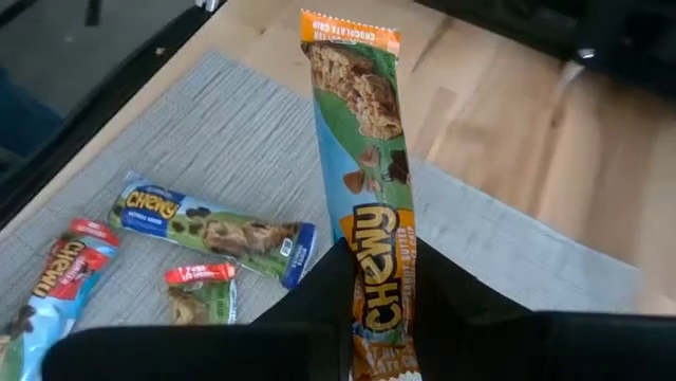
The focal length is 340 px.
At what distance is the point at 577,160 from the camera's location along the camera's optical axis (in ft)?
0.868

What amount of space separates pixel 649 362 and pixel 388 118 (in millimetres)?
78

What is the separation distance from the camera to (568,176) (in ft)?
0.849

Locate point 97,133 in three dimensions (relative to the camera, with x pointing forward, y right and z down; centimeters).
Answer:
(25.6, -18.4, -4.4)

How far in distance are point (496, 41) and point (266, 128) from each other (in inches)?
8.81

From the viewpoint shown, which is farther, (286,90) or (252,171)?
(286,90)

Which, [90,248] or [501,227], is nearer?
[90,248]

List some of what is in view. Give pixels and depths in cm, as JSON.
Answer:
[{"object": "orange-ended bar", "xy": [367, 180], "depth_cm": 9.5}, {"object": "red-and-blue bar", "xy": [56, 274], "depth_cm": 19.5}, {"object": "small red-and-green bar", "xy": [202, 294], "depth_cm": 20.0}, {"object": "blue-ended bar", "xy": [213, 230], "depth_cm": 21.2}]

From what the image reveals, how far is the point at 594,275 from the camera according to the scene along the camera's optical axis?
22.8 cm

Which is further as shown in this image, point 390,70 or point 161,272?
point 161,272

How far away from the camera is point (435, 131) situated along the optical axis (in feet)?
0.886

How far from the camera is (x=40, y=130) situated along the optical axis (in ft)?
0.830

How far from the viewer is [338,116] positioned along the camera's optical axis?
0.331 ft

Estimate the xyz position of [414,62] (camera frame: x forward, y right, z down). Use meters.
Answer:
(0.299, 0.064, -0.113)

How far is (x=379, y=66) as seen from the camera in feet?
0.343

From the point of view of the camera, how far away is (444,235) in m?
0.236

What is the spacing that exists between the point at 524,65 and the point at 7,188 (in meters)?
0.413

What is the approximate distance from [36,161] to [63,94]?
5.9cm
